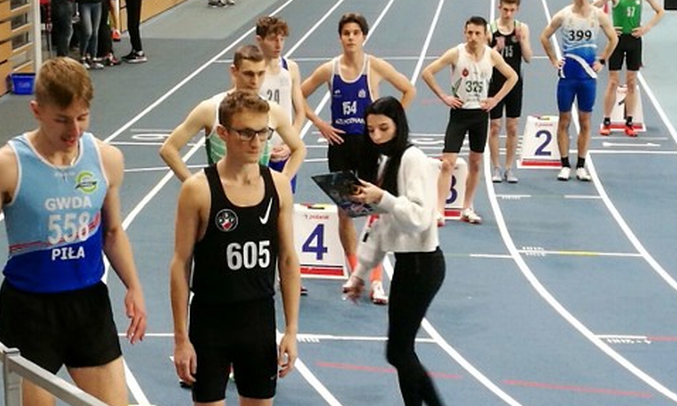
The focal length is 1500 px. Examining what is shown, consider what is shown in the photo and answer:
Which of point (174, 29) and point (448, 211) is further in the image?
point (174, 29)

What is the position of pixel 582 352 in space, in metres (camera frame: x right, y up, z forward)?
(1.68, -1.03, 10.33)

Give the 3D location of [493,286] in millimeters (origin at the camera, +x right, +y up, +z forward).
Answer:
(1237, -667, 12000)

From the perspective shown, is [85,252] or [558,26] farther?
[558,26]

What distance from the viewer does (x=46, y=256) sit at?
576cm

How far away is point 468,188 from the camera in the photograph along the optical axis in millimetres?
14041

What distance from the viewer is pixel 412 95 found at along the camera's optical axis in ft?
37.5

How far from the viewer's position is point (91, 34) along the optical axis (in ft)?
74.9

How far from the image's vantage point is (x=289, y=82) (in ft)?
35.7

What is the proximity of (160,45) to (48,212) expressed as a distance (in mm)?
20342

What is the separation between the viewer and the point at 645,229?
13883 mm

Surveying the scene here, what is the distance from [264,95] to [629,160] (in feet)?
23.5

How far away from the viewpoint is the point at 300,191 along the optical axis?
15.1 metres

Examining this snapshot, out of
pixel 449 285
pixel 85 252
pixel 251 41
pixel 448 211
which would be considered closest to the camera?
pixel 85 252

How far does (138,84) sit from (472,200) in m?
9.04

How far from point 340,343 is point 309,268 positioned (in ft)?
5.56

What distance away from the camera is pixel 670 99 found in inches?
808

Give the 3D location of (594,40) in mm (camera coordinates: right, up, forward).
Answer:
(2614, 1666, 15409)

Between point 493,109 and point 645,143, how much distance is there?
12.6 ft

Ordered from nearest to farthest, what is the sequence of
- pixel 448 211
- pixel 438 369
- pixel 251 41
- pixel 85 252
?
pixel 85 252 < pixel 438 369 < pixel 448 211 < pixel 251 41

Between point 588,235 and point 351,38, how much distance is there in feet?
11.8

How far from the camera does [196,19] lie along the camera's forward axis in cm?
2925

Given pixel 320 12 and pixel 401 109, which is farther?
pixel 320 12
